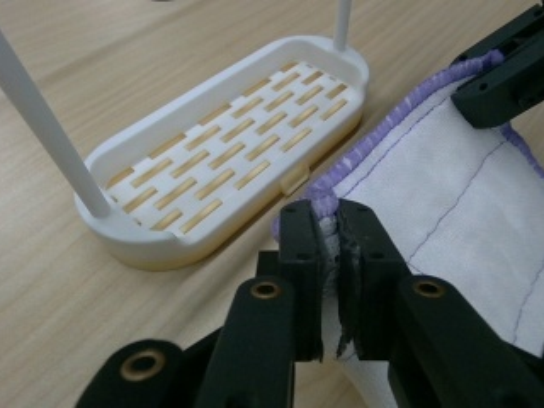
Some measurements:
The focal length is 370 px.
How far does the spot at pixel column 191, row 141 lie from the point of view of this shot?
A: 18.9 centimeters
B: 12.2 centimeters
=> A
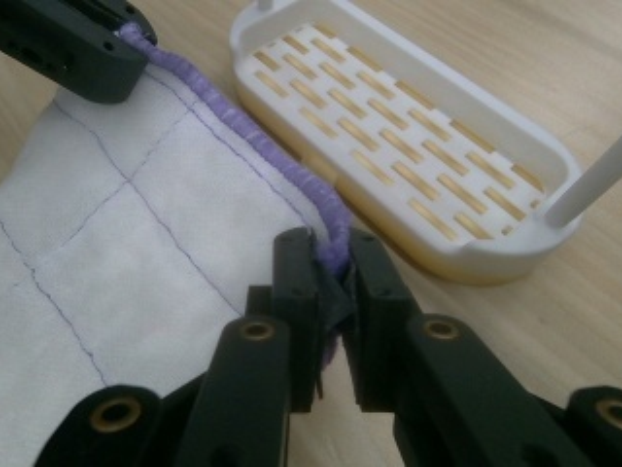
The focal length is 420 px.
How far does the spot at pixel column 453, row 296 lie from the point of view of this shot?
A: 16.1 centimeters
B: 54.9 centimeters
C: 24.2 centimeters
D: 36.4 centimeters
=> A
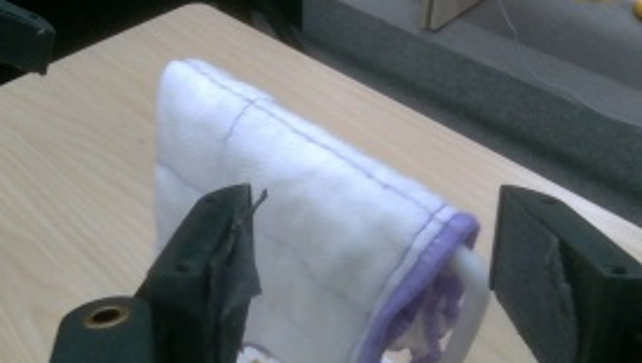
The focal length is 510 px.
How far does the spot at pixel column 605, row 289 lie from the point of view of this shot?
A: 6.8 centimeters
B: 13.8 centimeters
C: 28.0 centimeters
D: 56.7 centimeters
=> A
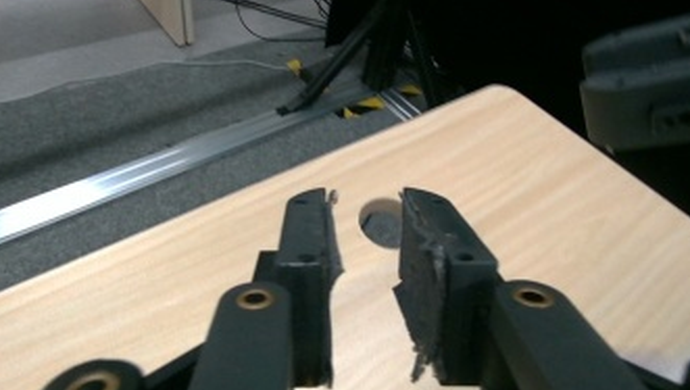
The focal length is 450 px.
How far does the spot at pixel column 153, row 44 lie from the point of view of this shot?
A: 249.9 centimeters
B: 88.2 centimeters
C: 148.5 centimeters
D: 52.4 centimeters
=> C
